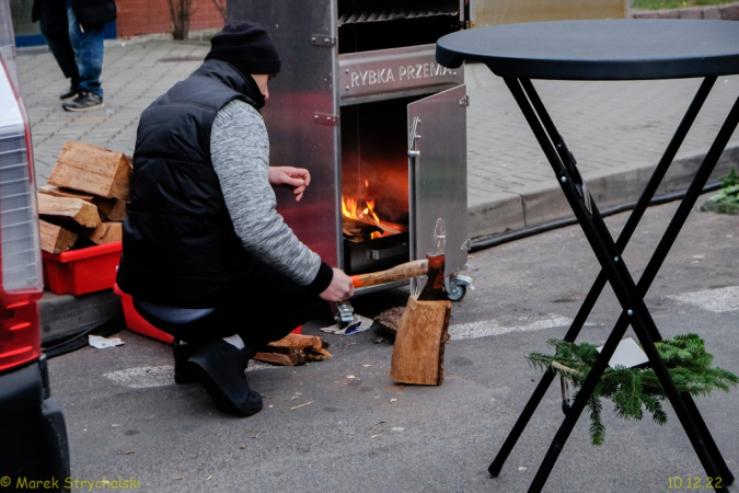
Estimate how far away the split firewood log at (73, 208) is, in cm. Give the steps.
Edge pixels: (37, 202), (100, 218)
True span ≈ 28.1 cm
Apparent span = √((100 − 37)² + (218 − 202)²) = 65 px
Focal length ≈ 970 px
Depth = focal length × true span / apparent span = 970 × 28.1 / 65 = 419.3 cm
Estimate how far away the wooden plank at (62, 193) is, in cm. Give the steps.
Edge pixels: (39, 187), (93, 200)
True span ≈ 24.9 cm
Apparent span = √((93 − 39)² + (200 − 187)²) = 56 px
Depth = focal length × true span / apparent span = 970 × 24.9 / 56 = 431.3 cm
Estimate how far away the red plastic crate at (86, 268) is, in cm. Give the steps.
Edge pixels: (44, 273), (119, 262)
True span ≈ 34.6 cm
Apparent span = √((119 − 44)² + (273 − 262)²) = 76 px
Depth = focal length × true span / apparent span = 970 × 34.6 / 76 = 441.6 cm
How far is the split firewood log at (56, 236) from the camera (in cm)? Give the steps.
Edge pixels: (39, 236), (78, 236)
True span ≈ 16.5 cm
Apparent span = 78 − 39 = 39 px
Depth = focal length × true span / apparent span = 970 × 16.5 / 39 = 410.4 cm
